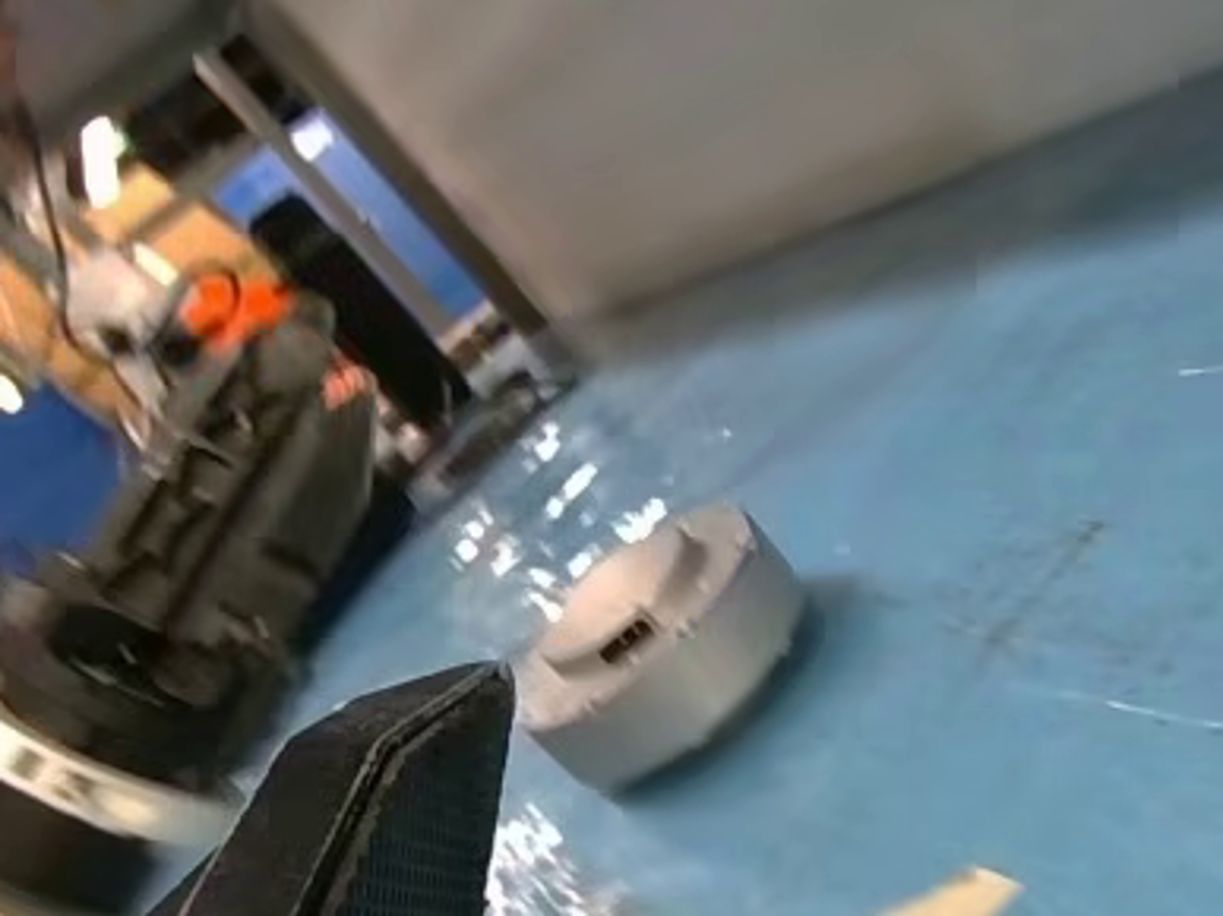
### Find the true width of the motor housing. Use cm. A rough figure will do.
9 cm

